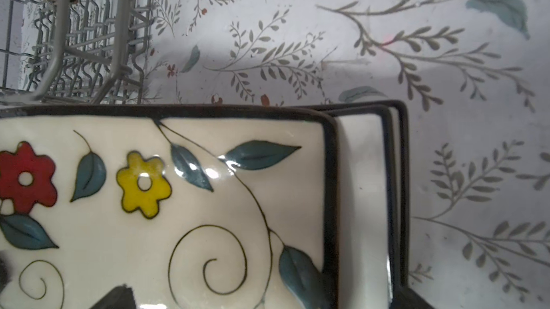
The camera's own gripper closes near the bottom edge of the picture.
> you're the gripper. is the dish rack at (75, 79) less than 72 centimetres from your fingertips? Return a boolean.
true
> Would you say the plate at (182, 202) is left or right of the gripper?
left
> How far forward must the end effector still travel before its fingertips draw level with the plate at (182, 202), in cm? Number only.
4.9
